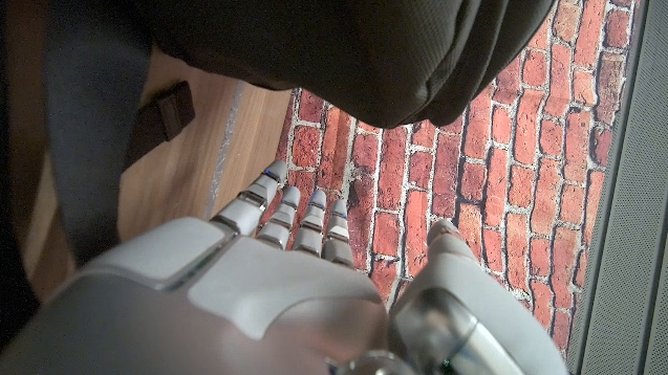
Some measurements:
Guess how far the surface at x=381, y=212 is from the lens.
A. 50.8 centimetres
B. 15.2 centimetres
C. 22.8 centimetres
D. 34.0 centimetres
A.
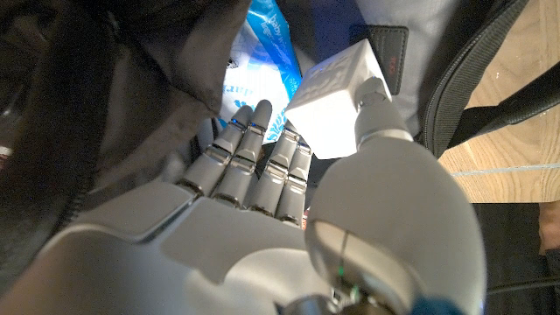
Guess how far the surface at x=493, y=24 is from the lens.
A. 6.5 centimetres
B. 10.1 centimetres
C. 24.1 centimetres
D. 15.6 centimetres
B.
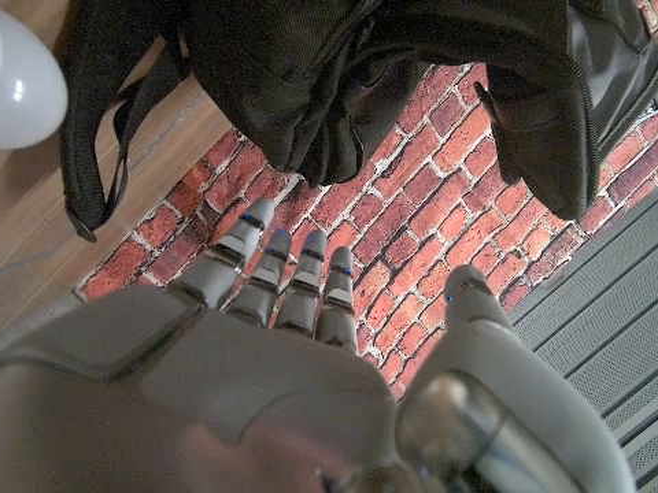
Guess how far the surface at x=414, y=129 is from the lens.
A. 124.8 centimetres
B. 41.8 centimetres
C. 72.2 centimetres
C.
